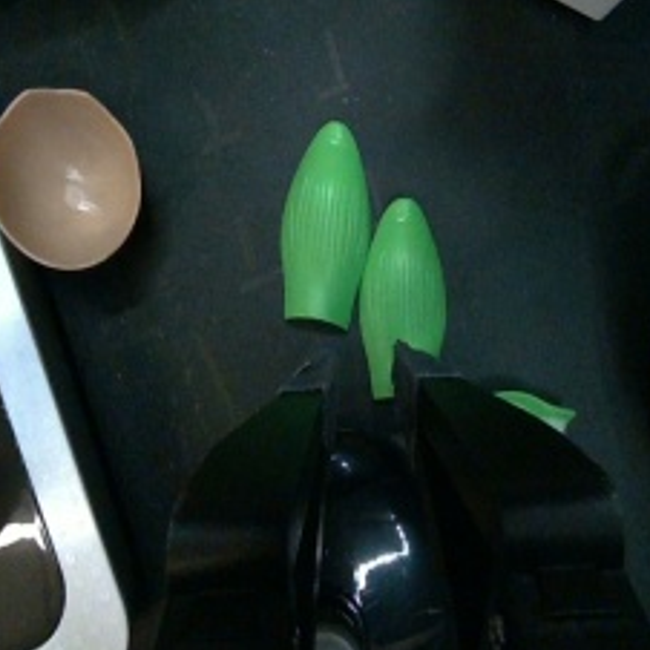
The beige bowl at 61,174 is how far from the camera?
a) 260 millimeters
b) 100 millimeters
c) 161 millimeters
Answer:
c)
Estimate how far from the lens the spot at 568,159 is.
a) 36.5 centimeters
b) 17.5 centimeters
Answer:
b)
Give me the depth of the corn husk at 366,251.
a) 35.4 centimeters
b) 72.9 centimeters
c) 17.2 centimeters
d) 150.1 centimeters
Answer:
c)
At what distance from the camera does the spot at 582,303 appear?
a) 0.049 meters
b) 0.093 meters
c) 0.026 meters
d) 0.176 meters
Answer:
d)
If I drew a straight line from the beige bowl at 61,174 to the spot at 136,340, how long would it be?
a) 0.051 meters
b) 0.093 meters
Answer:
a)
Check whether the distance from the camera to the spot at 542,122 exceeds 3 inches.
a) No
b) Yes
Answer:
b)
